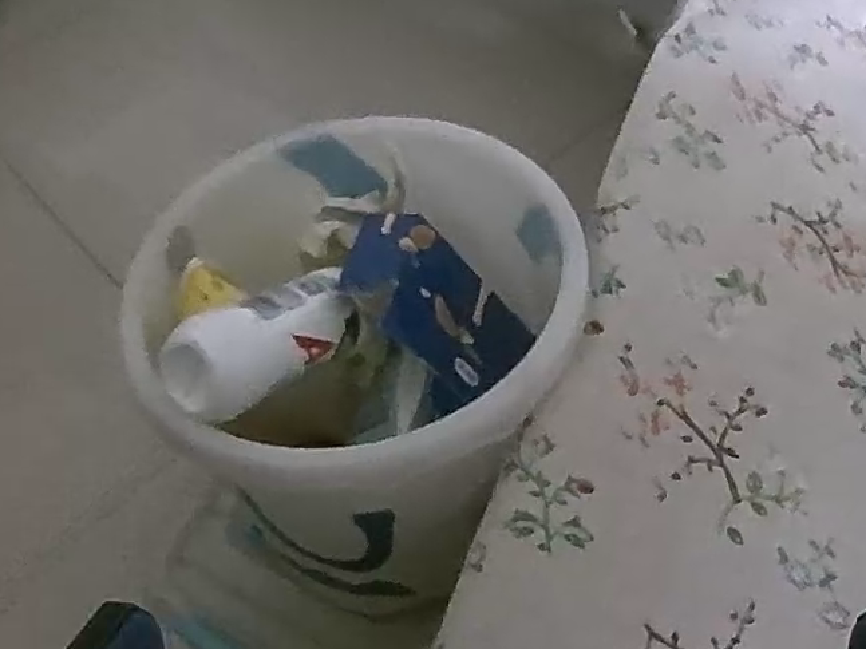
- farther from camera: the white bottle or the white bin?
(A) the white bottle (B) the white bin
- B
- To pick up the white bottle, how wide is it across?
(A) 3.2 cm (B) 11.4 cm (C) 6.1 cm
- A
